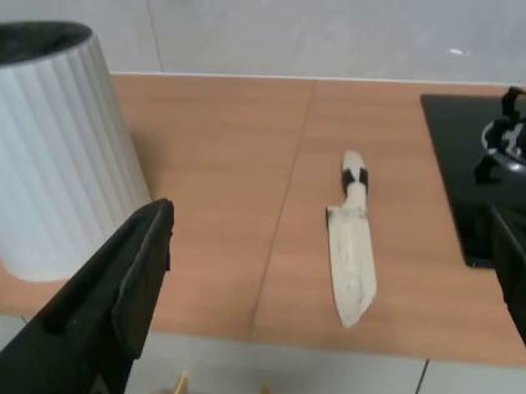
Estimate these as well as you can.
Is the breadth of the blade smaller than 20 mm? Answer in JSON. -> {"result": false}
